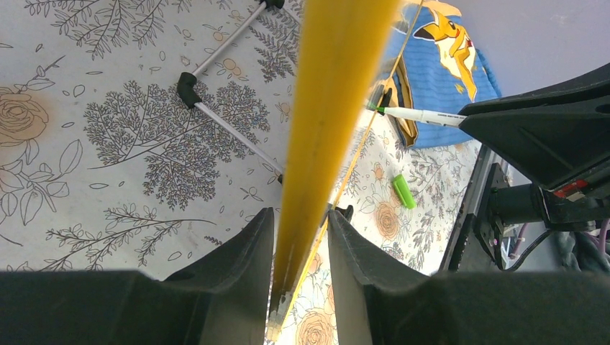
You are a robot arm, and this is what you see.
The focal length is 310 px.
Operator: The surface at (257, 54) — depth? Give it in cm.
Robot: Roughly 27.0 cm from the viewpoint.
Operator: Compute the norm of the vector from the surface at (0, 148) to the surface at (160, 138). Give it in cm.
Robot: 7.5 cm
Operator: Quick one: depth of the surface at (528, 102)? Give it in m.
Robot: It's about 0.218 m away.
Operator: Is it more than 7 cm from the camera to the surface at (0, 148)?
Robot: Yes.
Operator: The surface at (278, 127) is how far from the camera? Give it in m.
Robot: The surface at (278, 127) sits about 0.266 m away.
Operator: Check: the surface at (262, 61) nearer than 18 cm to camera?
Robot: No.
